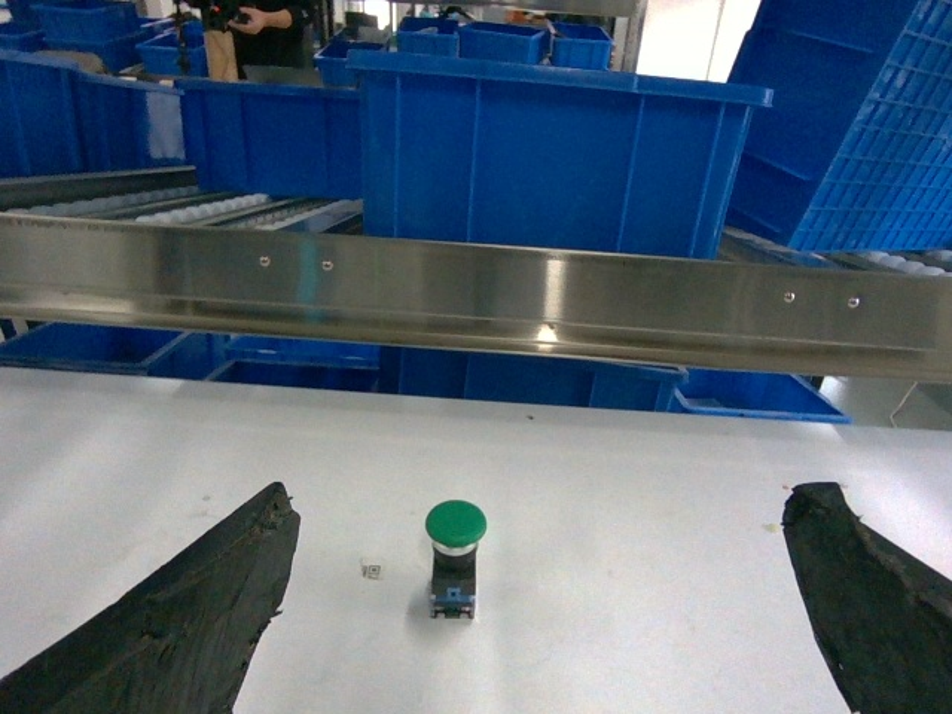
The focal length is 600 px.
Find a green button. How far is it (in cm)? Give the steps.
Location: (454, 521)
Edges: (426, 523), (485, 523)
Apparent size = 485 - 426 = 59 px
Physical size: about 3.7 cm
Depth = focal length * physical size / apparent size = 600 * 3.7 / 59 = 37.6 cm
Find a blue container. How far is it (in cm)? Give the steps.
Location: (487, 152)
Edges: (365, 142), (734, 168)
Apparent size = sqrt((734 - 365)^2 + (168 - 142)^2) = 370 px
Physical size: about 31.4 cm
Depth = focal length * physical size / apparent size = 600 * 31.4 / 370 = 50.9 cm
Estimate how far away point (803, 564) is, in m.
0.093
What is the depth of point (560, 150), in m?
0.506
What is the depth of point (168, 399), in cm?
59.9
